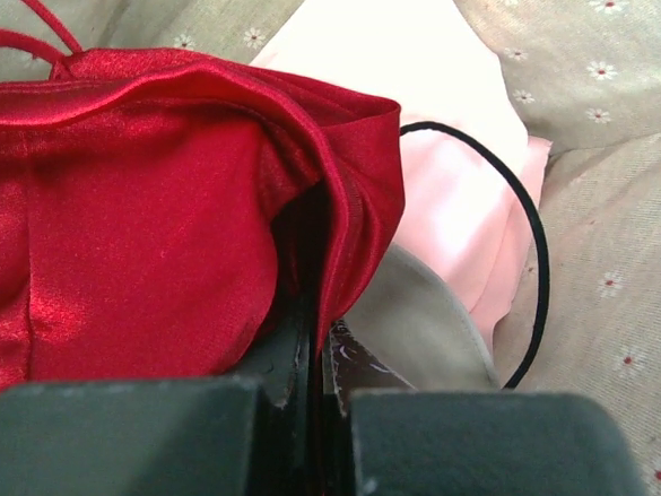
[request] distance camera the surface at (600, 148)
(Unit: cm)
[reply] 19.1cm
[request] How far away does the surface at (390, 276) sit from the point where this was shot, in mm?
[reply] 163mm
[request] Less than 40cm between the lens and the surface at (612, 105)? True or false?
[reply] True
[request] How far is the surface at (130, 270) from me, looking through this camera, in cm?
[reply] 11.6cm
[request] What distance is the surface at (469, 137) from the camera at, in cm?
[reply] 18.4cm
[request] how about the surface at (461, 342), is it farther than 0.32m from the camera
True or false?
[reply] False
